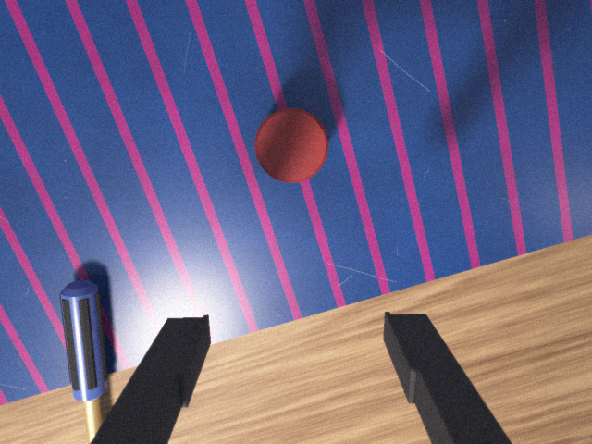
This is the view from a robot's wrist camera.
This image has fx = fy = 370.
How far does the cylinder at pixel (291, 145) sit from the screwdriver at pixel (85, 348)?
155 mm

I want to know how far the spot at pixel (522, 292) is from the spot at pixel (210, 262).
184 mm

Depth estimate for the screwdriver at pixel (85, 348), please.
202 mm

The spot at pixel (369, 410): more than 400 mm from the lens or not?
no

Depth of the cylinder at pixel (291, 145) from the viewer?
170 mm

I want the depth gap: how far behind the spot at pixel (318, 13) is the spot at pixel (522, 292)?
42 mm

